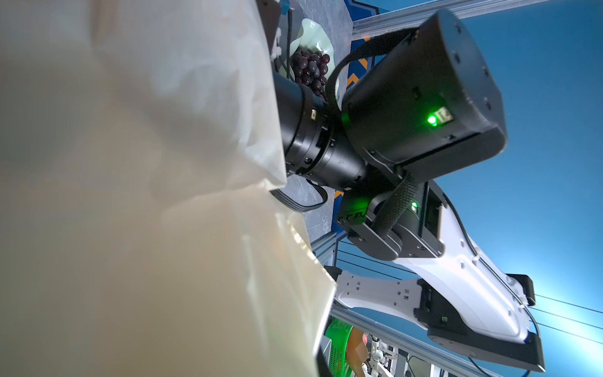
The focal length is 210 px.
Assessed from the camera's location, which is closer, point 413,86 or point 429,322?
point 413,86

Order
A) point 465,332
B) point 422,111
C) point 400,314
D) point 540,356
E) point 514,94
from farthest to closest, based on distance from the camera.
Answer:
point 514,94
point 400,314
point 465,332
point 540,356
point 422,111

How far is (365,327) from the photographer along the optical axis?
778 mm

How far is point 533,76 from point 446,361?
2.727 feet

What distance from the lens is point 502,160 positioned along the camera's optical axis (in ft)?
2.00

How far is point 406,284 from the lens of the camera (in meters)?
0.38

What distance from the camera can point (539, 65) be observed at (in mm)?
562

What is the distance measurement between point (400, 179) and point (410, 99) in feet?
0.17

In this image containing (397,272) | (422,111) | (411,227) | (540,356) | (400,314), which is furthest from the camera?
(397,272)

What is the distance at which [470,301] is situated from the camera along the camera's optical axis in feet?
0.72

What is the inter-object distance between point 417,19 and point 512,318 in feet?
2.58

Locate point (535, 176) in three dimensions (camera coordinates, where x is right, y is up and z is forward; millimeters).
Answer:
(657, 23, 576)

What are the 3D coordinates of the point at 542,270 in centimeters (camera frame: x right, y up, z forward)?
(67.5, -21.7, 57.7)

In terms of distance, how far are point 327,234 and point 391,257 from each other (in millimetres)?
621

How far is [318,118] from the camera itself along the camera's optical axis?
13.3cm

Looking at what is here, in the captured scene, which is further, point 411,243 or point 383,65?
point 411,243

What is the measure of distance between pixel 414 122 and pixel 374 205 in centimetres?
6.5

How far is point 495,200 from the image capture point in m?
0.62

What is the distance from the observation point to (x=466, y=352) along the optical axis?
274 mm

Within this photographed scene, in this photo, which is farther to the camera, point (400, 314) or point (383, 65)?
point (400, 314)

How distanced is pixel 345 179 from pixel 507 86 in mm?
763

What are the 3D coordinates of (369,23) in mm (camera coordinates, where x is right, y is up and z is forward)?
(260, 532, 738)

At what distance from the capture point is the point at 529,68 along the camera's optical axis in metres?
0.57
